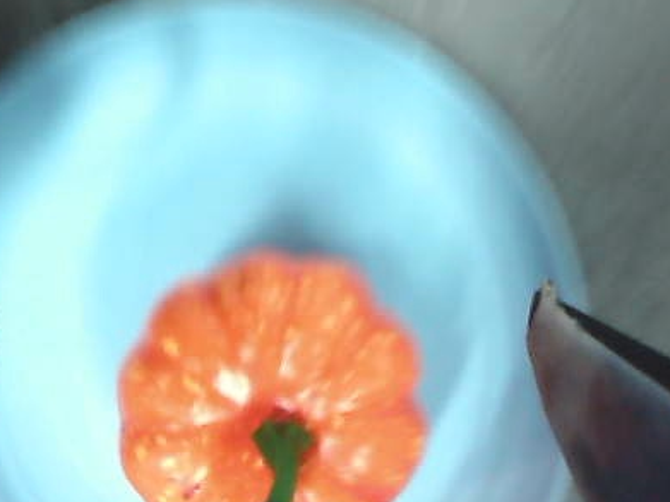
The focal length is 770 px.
Up or down in the image: which way must the orange pumpkin at (269,424) move to reach the blue plate at (216,148)?
1: down 2: up
2
Looking across the image horizontally, which side of the gripper fingers is the blue plate at (216,148) on?
1: left 2: right
1
